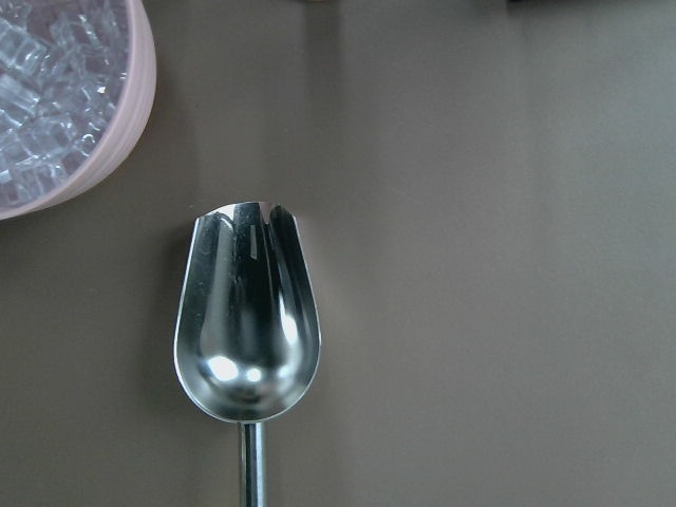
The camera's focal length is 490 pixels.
1. What is the depth value of the surface at (574, 327) (centimetres)? Answer in JSON.
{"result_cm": 33.7}
2. Depth of the surface at (220, 117) from the viewer (centimetres)? Answer in JSON.
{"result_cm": 35.1}
3. How far does the surface at (173, 148) lie from the point of view of this shot (centimetres)? Answer in JSON.
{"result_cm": 35.5}
4. If I drew a straight line from the surface at (220, 117) to the surface at (284, 90), how long would it be (centimetres)? Answer in JSON.
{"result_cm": 5.0}
